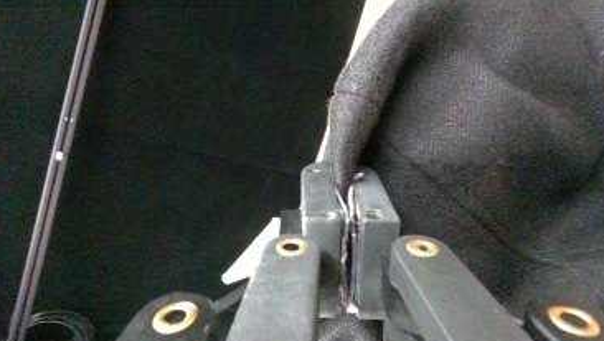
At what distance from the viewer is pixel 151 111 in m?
1.121

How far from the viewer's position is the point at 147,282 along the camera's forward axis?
4.337 ft

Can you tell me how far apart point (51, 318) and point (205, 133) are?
2.669 ft

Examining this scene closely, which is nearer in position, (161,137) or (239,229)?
(161,137)

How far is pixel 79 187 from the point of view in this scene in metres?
1.111

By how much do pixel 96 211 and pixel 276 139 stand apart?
0.644 metres

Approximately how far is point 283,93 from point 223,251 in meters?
0.648

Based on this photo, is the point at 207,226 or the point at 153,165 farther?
the point at 207,226

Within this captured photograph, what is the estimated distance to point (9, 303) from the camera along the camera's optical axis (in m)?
1.129

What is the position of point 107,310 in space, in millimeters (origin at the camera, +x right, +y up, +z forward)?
(-702, -508, 1300)

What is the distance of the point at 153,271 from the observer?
1.314 meters

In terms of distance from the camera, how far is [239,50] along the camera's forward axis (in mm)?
1166

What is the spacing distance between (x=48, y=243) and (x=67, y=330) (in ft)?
1.173

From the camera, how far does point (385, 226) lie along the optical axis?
0.265 ft

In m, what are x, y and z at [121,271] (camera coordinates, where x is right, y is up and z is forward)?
(-0.636, -0.355, 1.266)

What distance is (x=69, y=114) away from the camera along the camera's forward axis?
0.993m

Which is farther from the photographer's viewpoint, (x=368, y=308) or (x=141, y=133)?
(x=141, y=133)
